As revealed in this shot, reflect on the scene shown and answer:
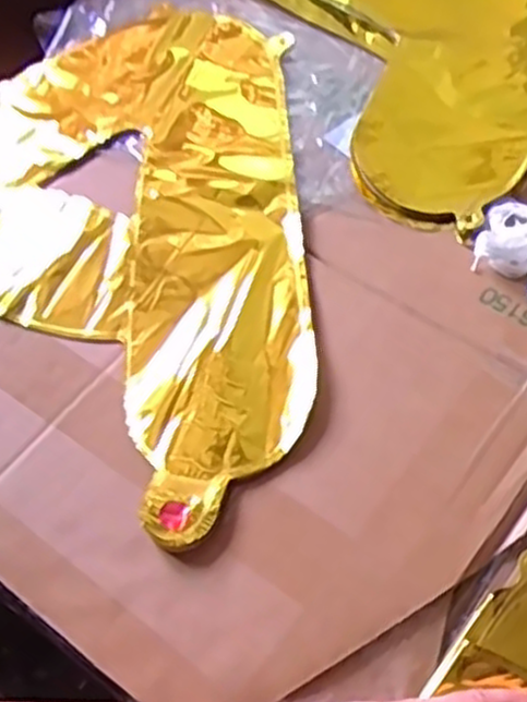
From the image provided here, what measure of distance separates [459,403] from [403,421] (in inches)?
1.26

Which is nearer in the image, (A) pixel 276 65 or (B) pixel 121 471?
(B) pixel 121 471

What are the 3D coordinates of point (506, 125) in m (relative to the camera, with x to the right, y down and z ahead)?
(0.162, -0.150, 0.560)

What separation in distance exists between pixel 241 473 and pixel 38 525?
0.109 m

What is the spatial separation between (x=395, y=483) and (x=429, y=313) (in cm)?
11.1

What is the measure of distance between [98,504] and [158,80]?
350mm

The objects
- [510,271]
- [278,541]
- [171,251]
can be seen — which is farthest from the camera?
[171,251]

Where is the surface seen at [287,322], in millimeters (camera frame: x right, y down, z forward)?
(14, -16, 488)

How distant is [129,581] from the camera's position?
417 millimetres

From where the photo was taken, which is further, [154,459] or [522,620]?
[154,459]

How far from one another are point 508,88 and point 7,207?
13.81 inches

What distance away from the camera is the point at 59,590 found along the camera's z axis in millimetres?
422

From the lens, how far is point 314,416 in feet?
1.469

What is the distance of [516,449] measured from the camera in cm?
42.5

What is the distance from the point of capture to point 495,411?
0.437 m

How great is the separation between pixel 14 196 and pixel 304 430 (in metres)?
0.281

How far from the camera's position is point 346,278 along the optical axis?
507 millimetres

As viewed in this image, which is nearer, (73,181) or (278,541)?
(278,541)

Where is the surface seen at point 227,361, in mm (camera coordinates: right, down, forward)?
(-20, 6, 482)

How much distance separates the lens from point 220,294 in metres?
0.497

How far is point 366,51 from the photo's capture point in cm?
62.8

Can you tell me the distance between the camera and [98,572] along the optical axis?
0.424 m

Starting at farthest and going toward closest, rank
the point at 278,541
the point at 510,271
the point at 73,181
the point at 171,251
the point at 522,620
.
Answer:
the point at 73,181
the point at 171,251
the point at 510,271
the point at 278,541
the point at 522,620
